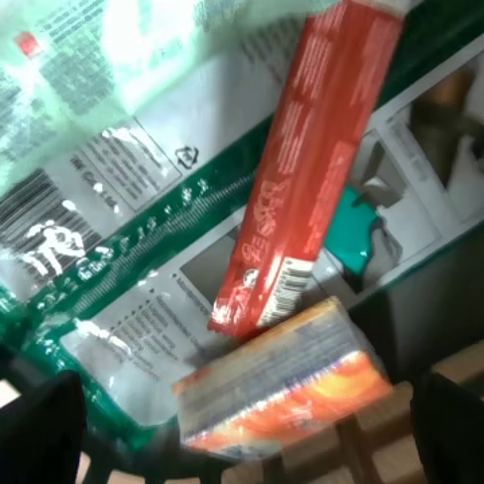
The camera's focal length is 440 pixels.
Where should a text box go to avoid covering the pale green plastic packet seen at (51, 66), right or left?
right

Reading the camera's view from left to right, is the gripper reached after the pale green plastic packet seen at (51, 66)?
yes

